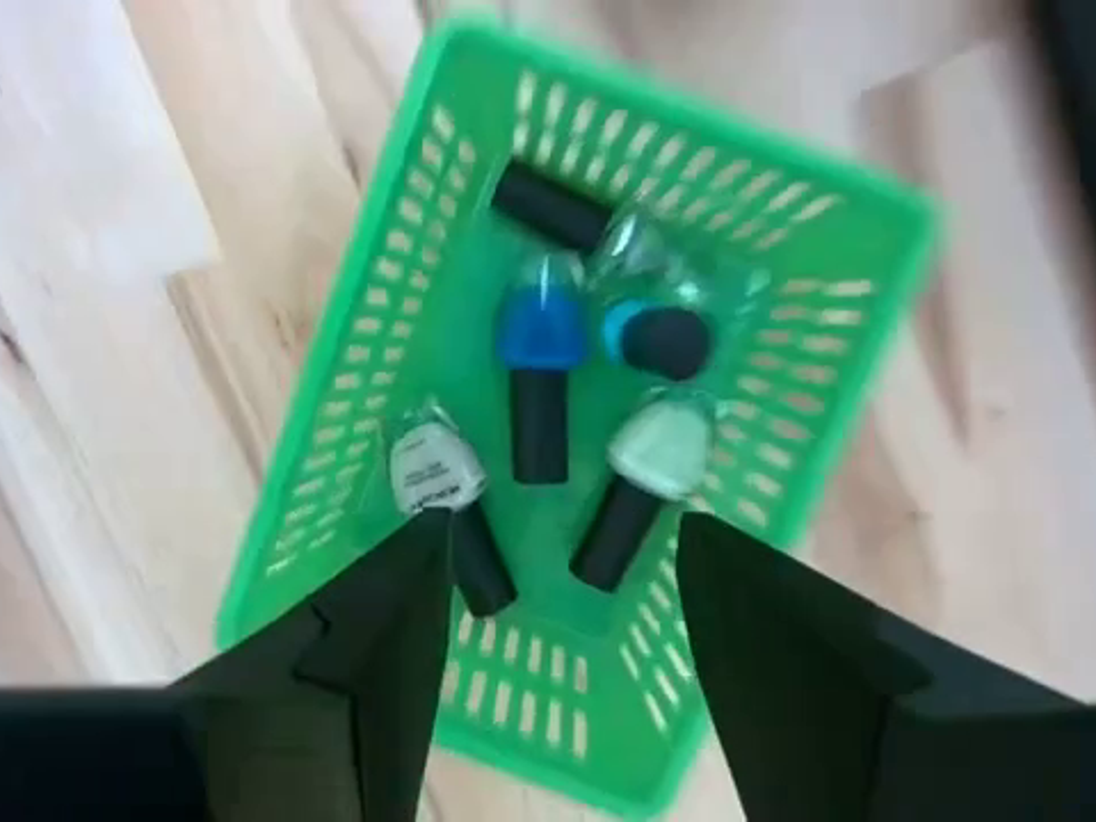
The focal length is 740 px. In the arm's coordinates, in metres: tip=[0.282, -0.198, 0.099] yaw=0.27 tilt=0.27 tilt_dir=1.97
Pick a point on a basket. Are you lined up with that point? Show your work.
Basket: at (560, 530)
Going straight down, the gripper lands at: (547, 449)
Offset right in the image ≈ 0.004 m
Offset up in the image ≈ -0.026 m
Image right, in the arm's axes = (cos(yaw), sin(yaw)) = (cos(0.27), sin(0.27)) = (0.964, 0.267)
Image up, in the arm's axes = (-sin(yaw), cos(yaw)) = (-0.267, 0.964)
Move = offset right × image right + offset up × image up = 0.004 × (0.964, 0.267) + (-0.026) × (-0.267, 0.964) = (0.011, -0.024) m
Target = tip + move = (0.282, -0.198) + (0.011, -0.024) = (0.293, -0.222) m
Length of the move = √(0.011² + (-0.024)²) = 0.026 m
Lined up (within 0.02 m)? 0.026 ≥ 0.02, so no
